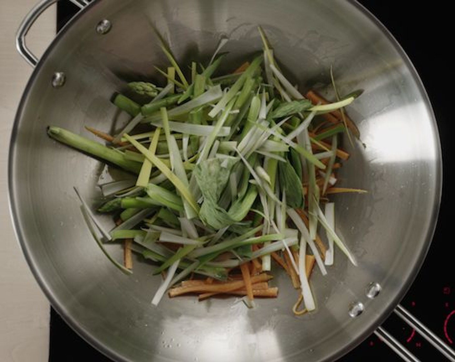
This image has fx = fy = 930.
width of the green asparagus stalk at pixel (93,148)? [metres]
0.011m or so.
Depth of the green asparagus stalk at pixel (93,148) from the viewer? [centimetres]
It's about 75.5cm away.
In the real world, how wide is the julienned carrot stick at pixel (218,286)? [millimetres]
7mm
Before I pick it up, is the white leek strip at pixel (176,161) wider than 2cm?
no
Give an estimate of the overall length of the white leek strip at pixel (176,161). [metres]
Approximately 0.094m.
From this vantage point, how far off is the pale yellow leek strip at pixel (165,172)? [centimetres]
Somewhere near 75.3cm.
